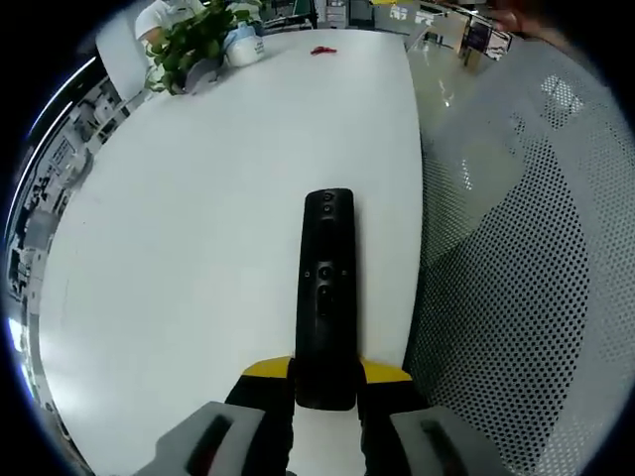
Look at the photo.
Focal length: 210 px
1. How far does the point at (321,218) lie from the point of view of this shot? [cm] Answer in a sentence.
Seen from the camera, the point at (321,218) lies at a depth of 12.6 cm.
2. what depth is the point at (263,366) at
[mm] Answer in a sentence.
From where the picture was taken, the point at (263,366) is about 90 mm away.
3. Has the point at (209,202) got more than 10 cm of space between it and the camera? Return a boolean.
true
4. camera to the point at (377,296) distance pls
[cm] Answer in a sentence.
Seen from the camera, the point at (377,296) lies at a depth of 14.0 cm.
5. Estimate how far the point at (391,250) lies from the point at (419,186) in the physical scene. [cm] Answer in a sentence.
As the crow flies, the point at (419,186) to the point at (391,250) is 7.4 cm.
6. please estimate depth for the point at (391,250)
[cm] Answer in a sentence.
The point at (391,250) appears at a camera distance of 15.2 cm.
